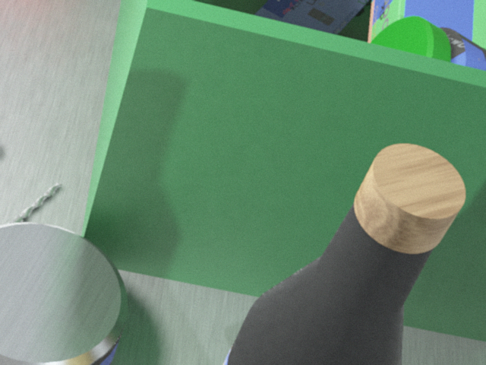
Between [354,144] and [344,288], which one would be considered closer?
[344,288]

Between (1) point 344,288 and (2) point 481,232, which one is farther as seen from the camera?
(2) point 481,232

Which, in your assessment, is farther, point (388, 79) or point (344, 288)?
point (388, 79)

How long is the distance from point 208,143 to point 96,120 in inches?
5.93

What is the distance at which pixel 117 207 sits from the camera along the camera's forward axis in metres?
0.561

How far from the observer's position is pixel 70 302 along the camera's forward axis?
1.744 feet

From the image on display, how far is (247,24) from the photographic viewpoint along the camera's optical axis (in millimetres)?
480

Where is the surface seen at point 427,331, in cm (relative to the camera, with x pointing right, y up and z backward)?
(9.8, -7.9, -62.4)

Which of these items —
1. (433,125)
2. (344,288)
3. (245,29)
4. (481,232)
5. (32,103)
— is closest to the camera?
(344,288)

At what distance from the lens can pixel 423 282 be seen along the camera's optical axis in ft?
1.949

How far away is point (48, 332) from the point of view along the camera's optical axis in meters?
0.518

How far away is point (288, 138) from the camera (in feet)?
1.712

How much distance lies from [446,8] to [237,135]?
0.151 m

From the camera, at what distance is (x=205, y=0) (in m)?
0.752

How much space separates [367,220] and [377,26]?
0.914 feet

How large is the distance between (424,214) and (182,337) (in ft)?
0.838

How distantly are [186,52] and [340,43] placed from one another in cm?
6.4

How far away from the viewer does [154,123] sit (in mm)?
518

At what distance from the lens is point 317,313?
38.8 centimetres

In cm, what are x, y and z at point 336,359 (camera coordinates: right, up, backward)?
(3.1, -5.9, -39.0)

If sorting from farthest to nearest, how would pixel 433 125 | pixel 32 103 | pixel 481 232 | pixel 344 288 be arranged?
pixel 32 103 > pixel 481 232 > pixel 433 125 > pixel 344 288

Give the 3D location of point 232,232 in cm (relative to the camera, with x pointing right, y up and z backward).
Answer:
(-0.5, -2.4, -57.1)

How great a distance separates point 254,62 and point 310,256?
0.426ft
